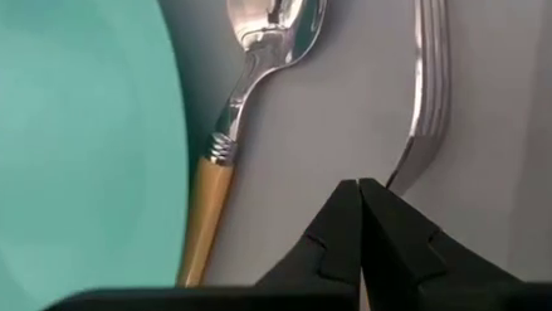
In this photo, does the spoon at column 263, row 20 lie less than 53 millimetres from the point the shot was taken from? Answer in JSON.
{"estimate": false}
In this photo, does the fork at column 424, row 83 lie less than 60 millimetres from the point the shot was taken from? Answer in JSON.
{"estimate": false}
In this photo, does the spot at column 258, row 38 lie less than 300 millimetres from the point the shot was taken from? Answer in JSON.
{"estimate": true}
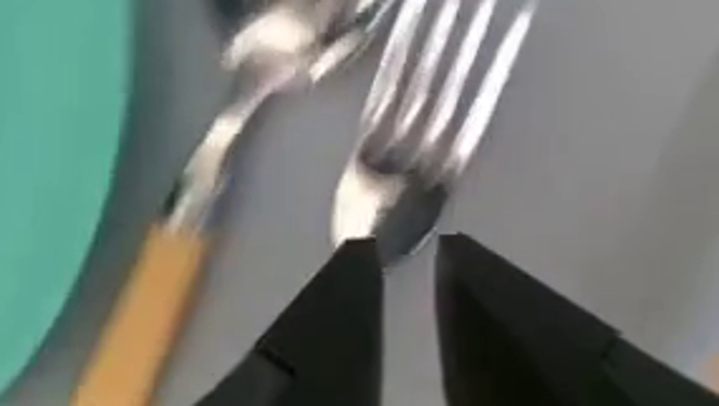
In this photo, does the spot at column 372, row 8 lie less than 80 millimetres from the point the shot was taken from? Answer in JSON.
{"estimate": false}
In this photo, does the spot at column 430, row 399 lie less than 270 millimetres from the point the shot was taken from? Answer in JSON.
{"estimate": true}
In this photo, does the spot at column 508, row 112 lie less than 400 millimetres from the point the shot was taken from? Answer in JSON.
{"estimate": true}
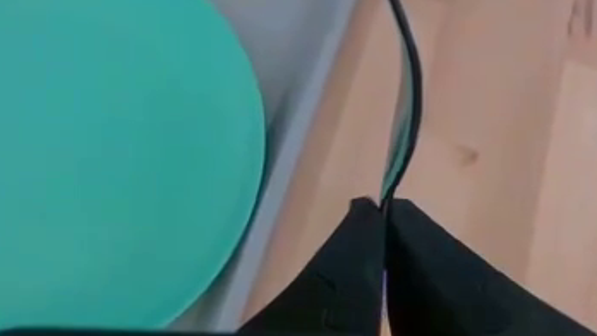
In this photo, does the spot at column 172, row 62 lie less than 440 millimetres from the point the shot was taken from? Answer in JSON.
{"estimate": true}
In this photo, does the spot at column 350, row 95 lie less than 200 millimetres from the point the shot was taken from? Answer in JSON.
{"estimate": false}
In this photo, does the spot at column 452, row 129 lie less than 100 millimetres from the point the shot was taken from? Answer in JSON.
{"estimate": false}
